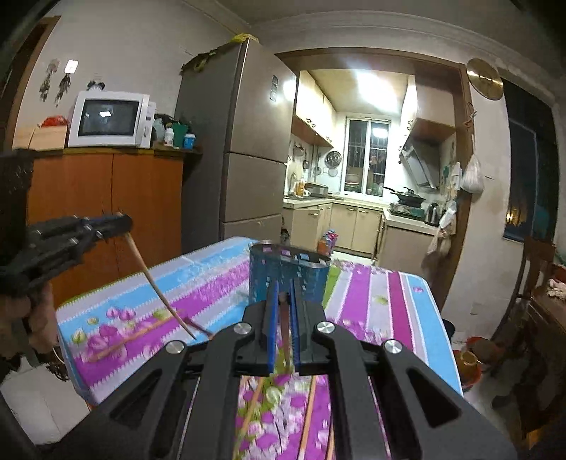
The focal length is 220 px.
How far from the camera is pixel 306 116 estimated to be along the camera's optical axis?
215.1 cm

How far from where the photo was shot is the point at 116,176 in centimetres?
69.5

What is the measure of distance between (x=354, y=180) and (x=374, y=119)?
1152mm

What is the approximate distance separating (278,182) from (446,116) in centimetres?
149.0

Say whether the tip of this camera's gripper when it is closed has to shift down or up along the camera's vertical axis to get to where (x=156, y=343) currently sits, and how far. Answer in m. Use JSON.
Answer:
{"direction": "down", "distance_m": 0.147}

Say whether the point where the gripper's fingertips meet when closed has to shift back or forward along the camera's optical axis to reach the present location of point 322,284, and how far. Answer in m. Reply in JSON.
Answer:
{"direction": "forward", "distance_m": 0.233}

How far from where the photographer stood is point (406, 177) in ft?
9.784

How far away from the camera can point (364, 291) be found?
0.548 m

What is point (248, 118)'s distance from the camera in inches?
39.49

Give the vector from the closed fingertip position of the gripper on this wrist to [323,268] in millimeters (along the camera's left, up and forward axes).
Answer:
(-64, -18, 218)

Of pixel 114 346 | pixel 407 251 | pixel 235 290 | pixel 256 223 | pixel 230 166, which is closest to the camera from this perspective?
pixel 114 346

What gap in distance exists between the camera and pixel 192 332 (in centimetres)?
33.5

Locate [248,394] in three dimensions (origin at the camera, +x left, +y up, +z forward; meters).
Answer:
(0.048, -0.214, 0.229)

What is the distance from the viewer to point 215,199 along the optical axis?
1059 mm

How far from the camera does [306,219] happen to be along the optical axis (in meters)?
2.081

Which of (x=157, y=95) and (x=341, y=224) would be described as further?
(x=341, y=224)

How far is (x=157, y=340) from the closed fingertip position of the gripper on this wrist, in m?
0.307

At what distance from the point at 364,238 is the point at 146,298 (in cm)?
308.5

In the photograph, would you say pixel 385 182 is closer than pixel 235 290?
No

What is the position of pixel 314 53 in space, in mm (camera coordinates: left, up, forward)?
(-242, 1447, 1285)

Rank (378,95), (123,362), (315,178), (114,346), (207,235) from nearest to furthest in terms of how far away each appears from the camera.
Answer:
1. (123,362)
2. (114,346)
3. (207,235)
4. (378,95)
5. (315,178)

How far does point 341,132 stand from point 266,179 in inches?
108.29

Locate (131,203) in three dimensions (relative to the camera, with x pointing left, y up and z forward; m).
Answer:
(0.686, 0.136, 0.795)

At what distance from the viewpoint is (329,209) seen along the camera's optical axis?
3154mm

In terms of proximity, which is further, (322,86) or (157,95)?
(322,86)

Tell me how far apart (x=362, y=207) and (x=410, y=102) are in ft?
5.586

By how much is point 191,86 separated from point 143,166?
2.310ft
